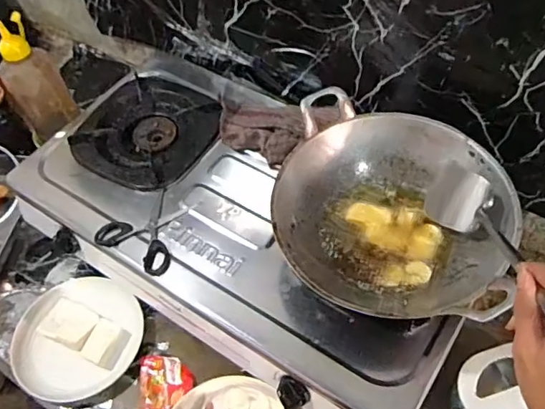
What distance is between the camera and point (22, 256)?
847 mm

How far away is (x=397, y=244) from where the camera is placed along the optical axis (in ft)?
2.080

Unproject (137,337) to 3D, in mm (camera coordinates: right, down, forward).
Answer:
(-197, 196, 727)

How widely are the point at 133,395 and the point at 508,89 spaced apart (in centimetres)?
64.3

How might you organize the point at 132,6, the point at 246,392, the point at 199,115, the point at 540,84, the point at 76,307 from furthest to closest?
the point at 132,6 → the point at 199,115 → the point at 76,307 → the point at 246,392 → the point at 540,84

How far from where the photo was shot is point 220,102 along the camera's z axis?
836 millimetres

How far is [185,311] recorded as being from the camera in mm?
682

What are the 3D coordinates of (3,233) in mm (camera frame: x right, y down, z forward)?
(-448, 50, 843)

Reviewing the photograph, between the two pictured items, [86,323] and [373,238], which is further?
[86,323]

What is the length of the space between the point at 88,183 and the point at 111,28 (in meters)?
0.393

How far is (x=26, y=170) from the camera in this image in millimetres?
797

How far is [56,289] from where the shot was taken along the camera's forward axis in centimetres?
77.5

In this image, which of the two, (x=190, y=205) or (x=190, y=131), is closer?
(x=190, y=205)

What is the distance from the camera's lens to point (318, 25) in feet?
2.428

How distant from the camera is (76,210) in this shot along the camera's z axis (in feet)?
2.499

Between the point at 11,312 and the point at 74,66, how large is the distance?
587 mm

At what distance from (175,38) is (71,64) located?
12.70 inches

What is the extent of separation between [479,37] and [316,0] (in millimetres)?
230

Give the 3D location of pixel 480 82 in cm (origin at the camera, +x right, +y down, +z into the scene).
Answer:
(26.6, -15.4, 64.4)

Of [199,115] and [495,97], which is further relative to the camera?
[199,115]

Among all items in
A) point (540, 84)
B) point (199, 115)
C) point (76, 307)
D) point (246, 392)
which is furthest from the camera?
point (199, 115)

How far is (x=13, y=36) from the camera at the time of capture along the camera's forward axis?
2.604 feet

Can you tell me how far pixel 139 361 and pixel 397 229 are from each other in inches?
16.12
